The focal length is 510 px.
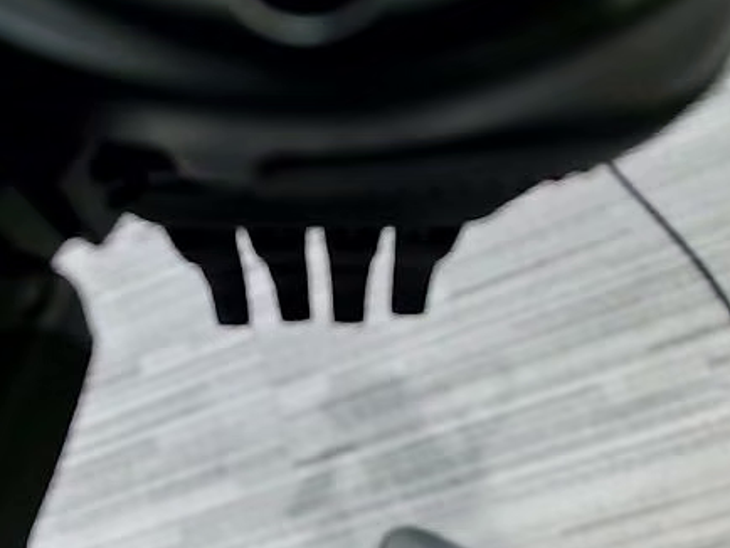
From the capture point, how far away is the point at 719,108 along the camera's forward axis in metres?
0.64

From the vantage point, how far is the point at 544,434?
0.57 metres

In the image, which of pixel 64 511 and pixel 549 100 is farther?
pixel 64 511

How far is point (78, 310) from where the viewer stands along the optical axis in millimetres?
70

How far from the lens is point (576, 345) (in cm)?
59.9

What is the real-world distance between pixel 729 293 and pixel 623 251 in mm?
114

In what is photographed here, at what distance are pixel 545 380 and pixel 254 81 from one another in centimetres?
60.3

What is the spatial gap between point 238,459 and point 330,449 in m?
0.13

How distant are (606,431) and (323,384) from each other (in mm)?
337

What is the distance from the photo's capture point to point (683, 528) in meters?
0.52

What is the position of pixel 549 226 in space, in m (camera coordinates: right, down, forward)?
(0.226, -0.056, 0.653)

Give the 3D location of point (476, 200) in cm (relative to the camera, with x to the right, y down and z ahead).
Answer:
(1.5, -1.0, 7.3)

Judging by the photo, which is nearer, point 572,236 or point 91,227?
point 91,227

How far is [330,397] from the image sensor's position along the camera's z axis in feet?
2.12

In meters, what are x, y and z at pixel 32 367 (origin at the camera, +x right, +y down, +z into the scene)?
(-0.044, 0.012, 0.064)

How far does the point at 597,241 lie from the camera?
0.63m

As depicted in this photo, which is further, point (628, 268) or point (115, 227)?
point (628, 268)

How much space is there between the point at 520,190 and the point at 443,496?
0.58 meters

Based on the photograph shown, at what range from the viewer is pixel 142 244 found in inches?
32.14

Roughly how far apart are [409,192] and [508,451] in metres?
0.57

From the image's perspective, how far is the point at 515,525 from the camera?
0.55 meters
